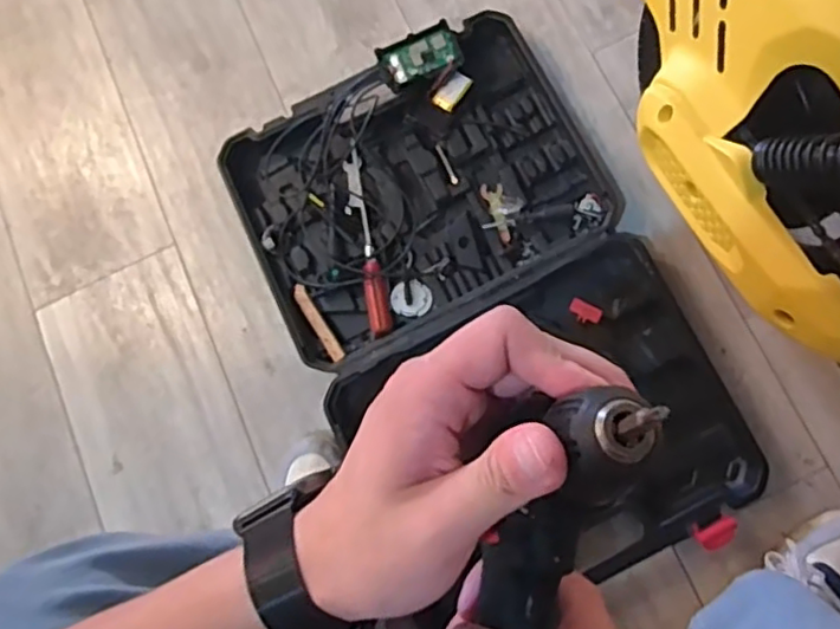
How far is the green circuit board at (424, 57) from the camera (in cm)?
92.1
